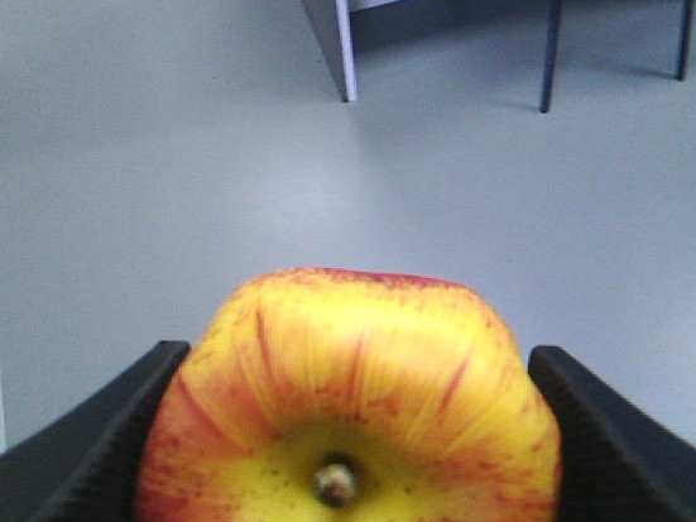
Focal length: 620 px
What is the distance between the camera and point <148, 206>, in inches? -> 57.0 inches.
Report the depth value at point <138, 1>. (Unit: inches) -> 70.7 inches.
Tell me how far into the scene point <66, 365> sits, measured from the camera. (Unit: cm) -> 127.9 centimetres.
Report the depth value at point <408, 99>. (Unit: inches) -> 61.1 inches.
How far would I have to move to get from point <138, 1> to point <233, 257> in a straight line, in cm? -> 92.1 centimetres.
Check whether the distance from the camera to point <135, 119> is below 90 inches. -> Yep.
